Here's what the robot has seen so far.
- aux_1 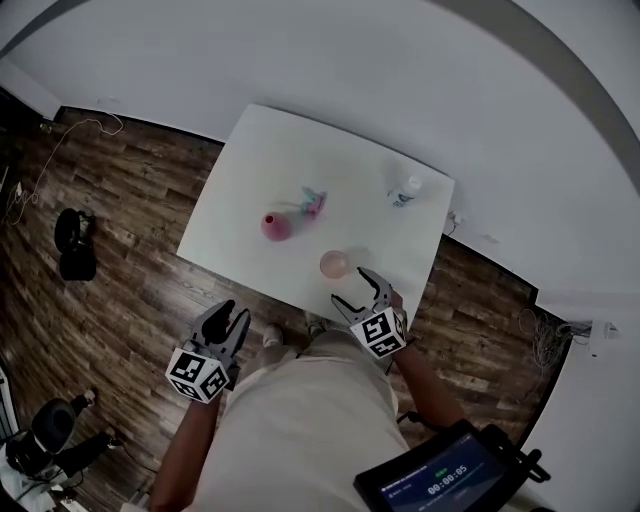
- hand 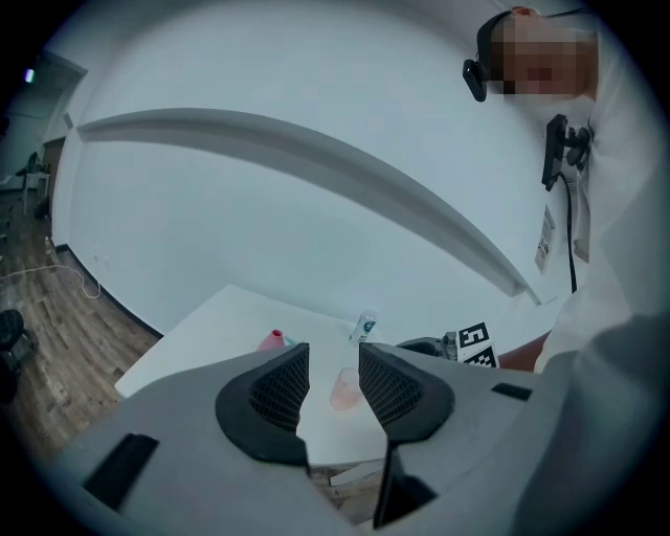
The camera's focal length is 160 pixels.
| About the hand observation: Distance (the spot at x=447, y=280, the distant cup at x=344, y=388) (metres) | 0.857 |
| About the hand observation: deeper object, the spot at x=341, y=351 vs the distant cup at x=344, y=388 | spot at x=341, y=351 |
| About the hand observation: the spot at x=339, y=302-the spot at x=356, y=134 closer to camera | spot at x=356, y=134 |
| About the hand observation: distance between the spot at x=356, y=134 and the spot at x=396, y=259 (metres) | 0.587 |
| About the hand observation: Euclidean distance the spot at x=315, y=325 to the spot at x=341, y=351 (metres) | 0.165 |
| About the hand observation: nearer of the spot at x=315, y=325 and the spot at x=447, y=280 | spot at x=315, y=325 |
